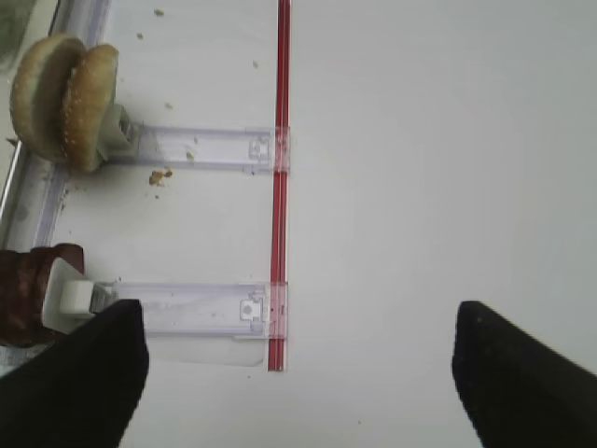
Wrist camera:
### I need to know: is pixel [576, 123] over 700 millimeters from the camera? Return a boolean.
False

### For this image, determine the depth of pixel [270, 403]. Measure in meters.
Approximately 0.294 meters

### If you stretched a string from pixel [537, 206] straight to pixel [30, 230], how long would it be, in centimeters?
Approximately 38.0 centimeters

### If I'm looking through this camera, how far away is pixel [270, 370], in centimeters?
Approximately 30.1 centimeters

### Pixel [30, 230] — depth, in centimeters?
Approximately 32.5 centimeters

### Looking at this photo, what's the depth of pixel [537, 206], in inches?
Approximately 14.2 inches

